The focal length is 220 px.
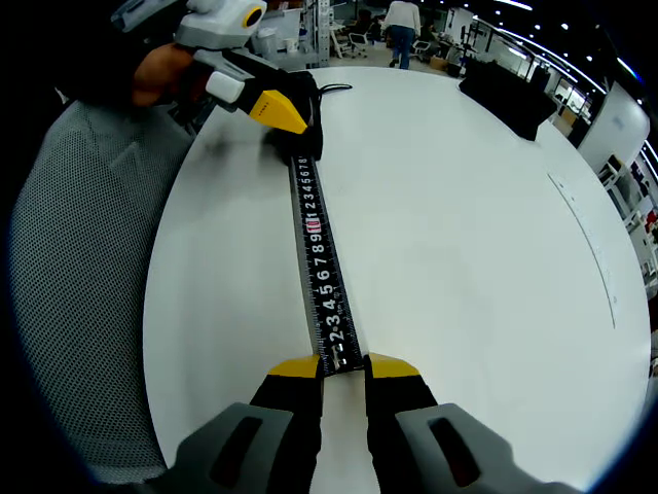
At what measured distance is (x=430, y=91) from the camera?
34.5cm

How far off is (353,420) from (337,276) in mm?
96

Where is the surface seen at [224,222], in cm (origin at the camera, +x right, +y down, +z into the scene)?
(-10.0, -2.6, 17.5)

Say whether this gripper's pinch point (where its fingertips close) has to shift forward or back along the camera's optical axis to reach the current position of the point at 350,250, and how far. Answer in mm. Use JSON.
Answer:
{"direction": "forward", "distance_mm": 37}

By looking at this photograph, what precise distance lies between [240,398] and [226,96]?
0.230 metres

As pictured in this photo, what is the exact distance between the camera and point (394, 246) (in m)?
0.164

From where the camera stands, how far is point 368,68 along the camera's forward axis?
16.04 inches

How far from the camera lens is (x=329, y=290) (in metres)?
0.135

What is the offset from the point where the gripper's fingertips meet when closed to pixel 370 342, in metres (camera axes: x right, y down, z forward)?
(0.017, -0.004, 0.006)

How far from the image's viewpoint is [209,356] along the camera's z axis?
0.401 feet

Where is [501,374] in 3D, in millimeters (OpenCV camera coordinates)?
(127, 94, 113)

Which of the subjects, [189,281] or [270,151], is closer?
[189,281]

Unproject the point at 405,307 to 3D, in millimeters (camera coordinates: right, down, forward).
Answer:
(47, 38, 142)

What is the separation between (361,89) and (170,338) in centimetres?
45.5

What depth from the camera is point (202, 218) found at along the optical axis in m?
0.178

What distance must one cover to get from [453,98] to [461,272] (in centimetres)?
42.9

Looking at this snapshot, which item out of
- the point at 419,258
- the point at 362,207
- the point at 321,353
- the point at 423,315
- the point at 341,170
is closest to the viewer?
the point at 321,353

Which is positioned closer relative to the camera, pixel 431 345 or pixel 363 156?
pixel 431 345

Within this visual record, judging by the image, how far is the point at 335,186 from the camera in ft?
0.633

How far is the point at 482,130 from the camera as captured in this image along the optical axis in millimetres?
275

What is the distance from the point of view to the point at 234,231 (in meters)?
0.170

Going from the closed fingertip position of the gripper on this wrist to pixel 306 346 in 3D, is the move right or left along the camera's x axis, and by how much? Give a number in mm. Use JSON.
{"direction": "left", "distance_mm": 24}

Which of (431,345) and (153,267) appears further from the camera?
(153,267)

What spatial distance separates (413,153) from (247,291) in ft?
0.724

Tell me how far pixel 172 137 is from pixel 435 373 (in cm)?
40.7

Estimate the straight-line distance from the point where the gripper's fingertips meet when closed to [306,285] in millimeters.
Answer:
50

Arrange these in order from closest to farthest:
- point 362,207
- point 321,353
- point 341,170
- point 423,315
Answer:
point 321,353 < point 423,315 < point 362,207 < point 341,170
